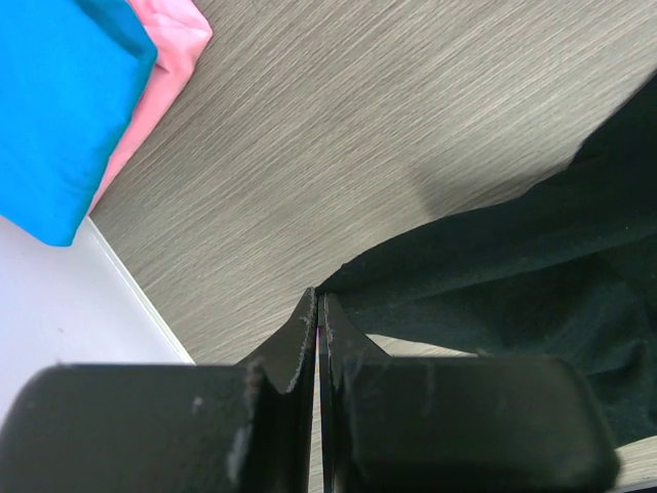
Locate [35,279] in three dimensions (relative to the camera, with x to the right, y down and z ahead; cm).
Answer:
(-28.7, 3.0, 38.9)

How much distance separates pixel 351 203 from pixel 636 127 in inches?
7.78

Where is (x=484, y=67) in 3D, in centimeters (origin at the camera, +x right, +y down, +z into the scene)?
(10.5, -12.4, 27.2)

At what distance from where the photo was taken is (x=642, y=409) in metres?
0.305

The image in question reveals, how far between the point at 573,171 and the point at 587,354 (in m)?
0.140

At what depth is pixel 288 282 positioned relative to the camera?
0.368m

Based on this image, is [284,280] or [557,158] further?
[284,280]

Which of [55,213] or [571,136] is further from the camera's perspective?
[55,213]

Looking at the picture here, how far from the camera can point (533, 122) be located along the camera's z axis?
0.900ft

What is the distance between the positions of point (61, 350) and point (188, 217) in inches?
6.95

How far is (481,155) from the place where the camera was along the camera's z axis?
0.951 ft

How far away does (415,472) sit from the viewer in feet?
0.095

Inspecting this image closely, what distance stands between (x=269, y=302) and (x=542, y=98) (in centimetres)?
27.5

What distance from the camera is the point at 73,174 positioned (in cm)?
30.8

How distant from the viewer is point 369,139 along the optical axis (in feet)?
1.012

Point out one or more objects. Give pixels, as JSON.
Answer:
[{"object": "black shirt", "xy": [513, 278]}]

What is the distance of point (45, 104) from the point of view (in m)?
0.274

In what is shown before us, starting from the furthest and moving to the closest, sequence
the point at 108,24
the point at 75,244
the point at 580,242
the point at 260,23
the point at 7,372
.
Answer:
the point at 75,244
the point at 7,372
the point at 260,23
the point at 580,242
the point at 108,24
